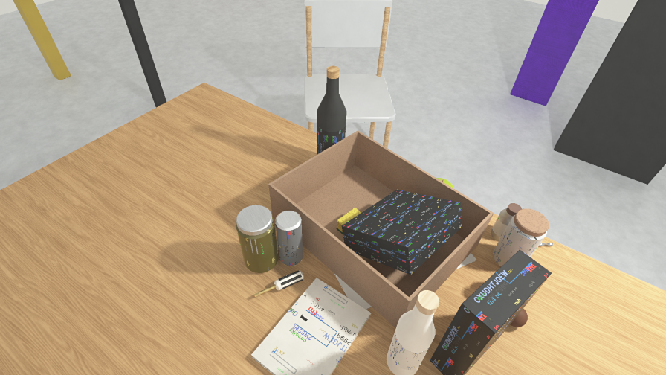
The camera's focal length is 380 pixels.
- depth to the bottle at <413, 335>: 579 millimeters
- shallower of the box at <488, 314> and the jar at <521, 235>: the box
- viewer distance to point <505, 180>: 2180 millimeters
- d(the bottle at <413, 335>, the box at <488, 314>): 116 millimeters
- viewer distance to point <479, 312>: 542 millimeters
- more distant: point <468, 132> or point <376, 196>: point <468, 132>
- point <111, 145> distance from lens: 1117 millimeters
